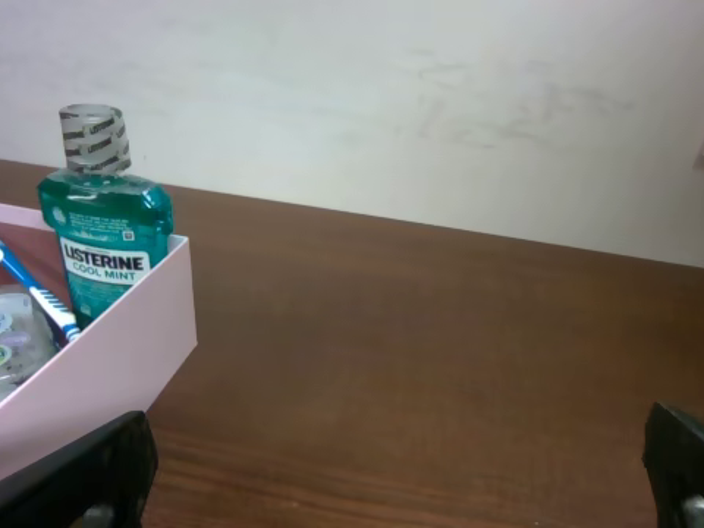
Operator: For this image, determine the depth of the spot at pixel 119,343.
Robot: 10.7 inches
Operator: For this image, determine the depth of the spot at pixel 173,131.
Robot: 24.2 inches
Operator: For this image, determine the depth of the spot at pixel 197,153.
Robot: 24.6 inches
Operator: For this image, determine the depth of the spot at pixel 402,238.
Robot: 22.8 inches
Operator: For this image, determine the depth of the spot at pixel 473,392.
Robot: 14.0 inches
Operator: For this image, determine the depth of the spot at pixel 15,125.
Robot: 25.4 inches
